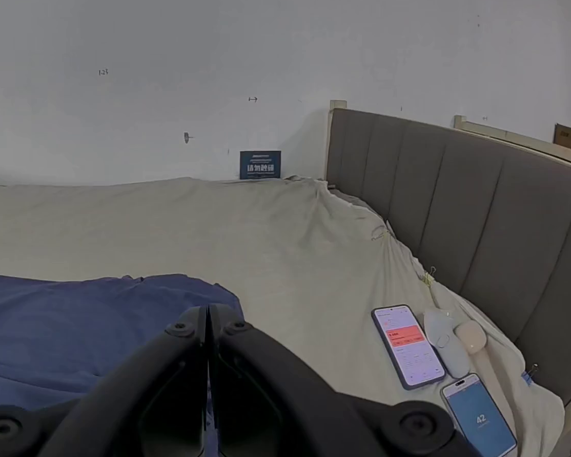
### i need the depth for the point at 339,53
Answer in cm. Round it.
I'd estimate 110 cm.

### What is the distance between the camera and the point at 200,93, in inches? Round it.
Looks like 40 in.

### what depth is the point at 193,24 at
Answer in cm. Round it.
Roughly 89 cm.

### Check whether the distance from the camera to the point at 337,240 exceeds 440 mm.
Yes

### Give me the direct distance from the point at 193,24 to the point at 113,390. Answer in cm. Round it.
Roughly 120 cm.

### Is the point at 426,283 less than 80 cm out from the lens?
Yes

